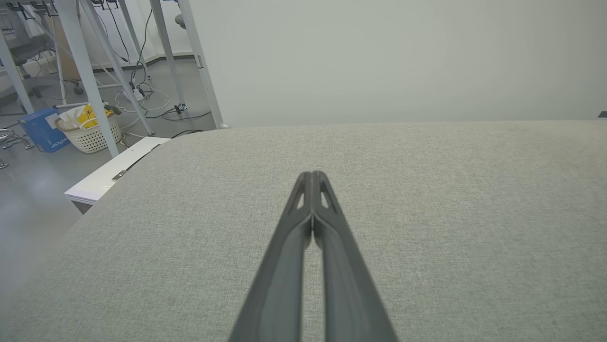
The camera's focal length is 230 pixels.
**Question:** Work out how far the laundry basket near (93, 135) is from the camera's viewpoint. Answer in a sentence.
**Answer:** Looking through the camera, the laundry basket near (93, 135) is about 116.5 cm away.

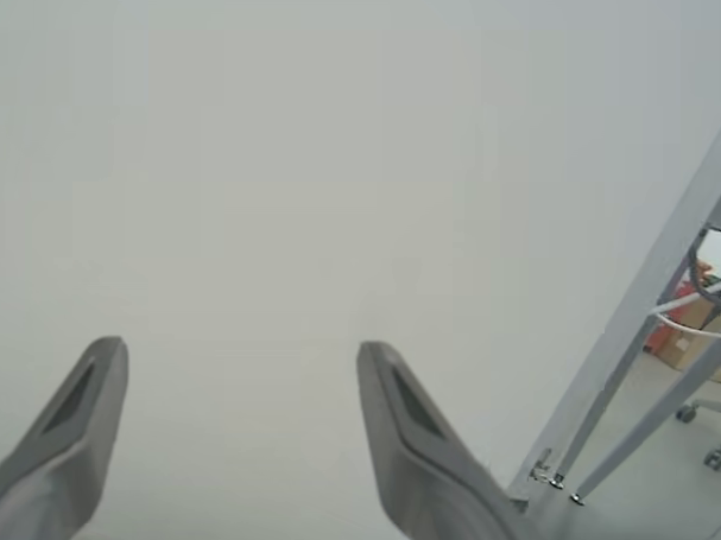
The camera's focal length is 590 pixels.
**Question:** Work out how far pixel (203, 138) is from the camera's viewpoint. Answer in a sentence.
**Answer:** Looking through the camera, pixel (203, 138) is about 39.9 cm away.

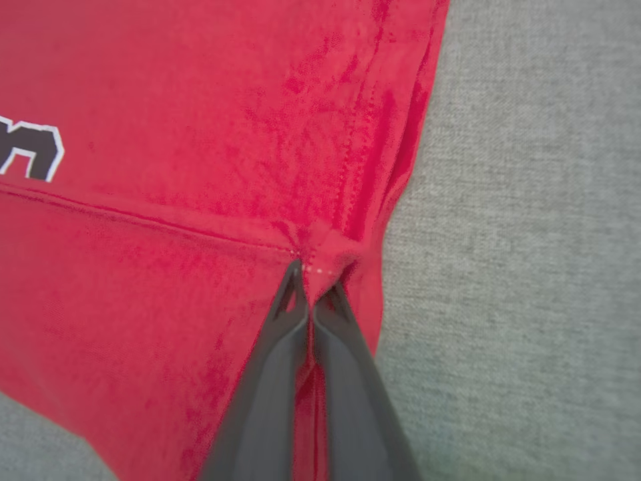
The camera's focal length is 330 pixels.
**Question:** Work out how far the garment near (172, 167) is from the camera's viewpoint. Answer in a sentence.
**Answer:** Looking through the camera, the garment near (172, 167) is about 12.2 cm away.

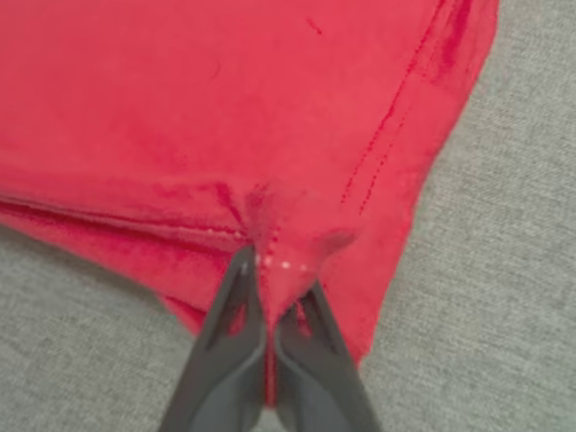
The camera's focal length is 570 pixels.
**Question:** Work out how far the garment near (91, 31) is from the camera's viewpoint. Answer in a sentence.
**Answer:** Looking through the camera, the garment near (91, 31) is about 18.3 cm away.

